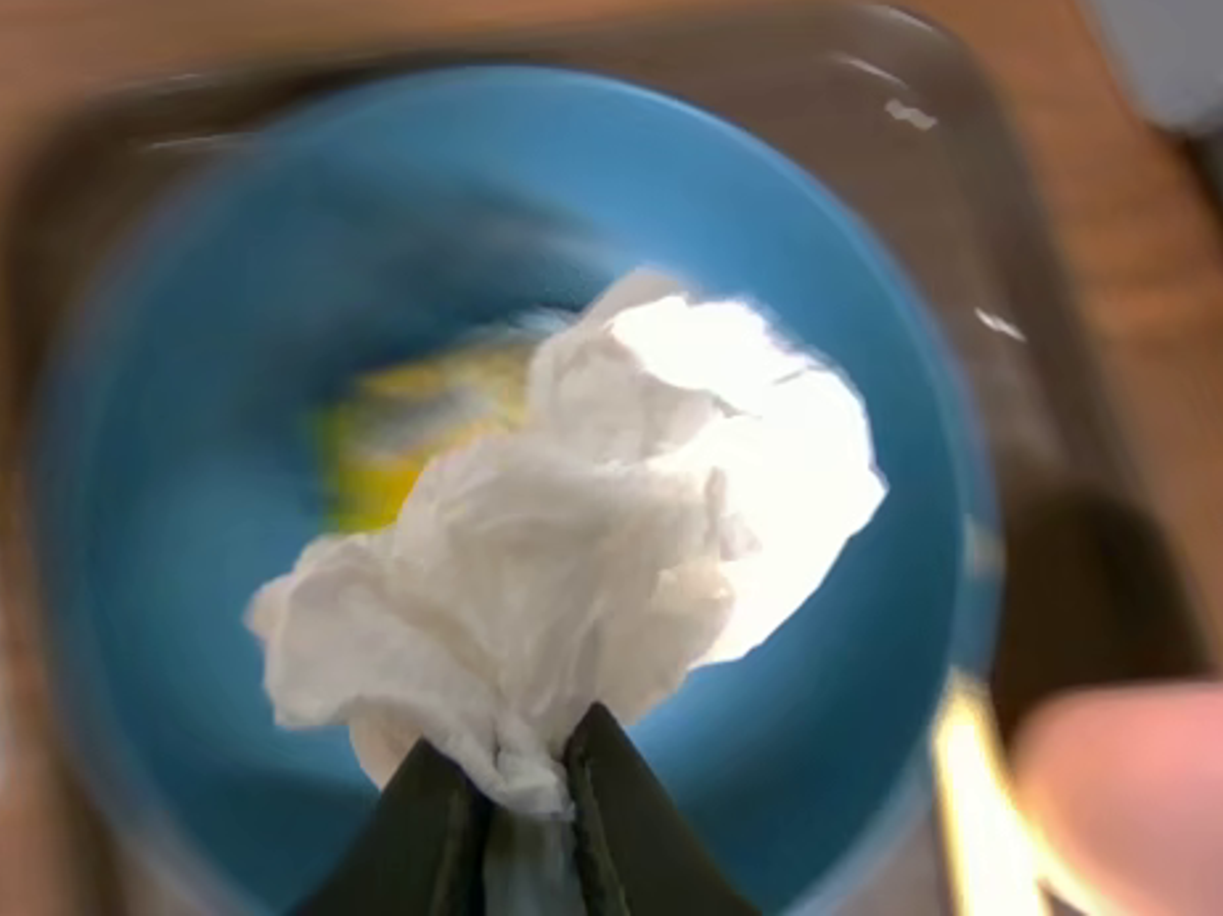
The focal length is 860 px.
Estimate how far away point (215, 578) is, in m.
0.21
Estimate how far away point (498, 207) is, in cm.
23.3
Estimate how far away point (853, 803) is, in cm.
18.3
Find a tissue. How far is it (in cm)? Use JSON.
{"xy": [588, 530], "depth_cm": 9.4}
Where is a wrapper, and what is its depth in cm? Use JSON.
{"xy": [390, 440], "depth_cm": 21.9}
